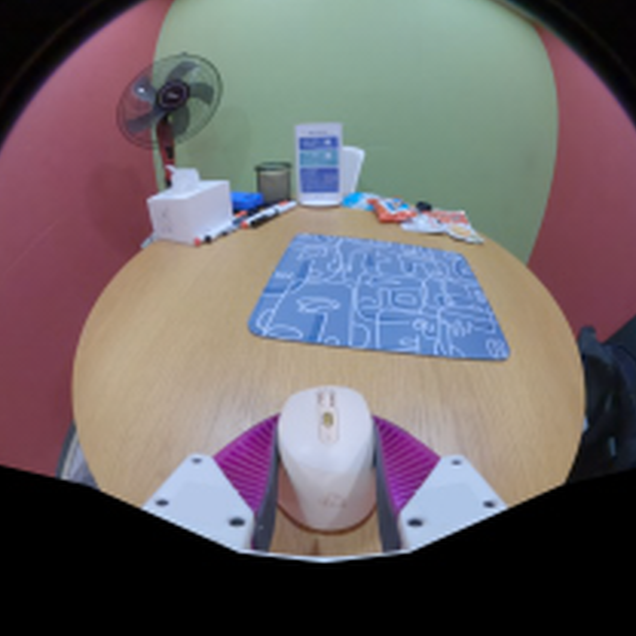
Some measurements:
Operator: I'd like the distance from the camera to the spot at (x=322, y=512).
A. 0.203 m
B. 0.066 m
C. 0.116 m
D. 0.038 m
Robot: C
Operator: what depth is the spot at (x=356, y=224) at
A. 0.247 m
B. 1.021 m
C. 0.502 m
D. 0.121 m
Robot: C
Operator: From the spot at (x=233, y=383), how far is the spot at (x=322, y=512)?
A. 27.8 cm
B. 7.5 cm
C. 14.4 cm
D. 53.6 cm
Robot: C
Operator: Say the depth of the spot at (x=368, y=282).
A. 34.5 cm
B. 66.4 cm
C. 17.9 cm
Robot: A
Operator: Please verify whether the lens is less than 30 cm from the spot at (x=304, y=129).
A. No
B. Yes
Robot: A
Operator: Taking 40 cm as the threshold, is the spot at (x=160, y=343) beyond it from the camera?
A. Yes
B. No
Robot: B
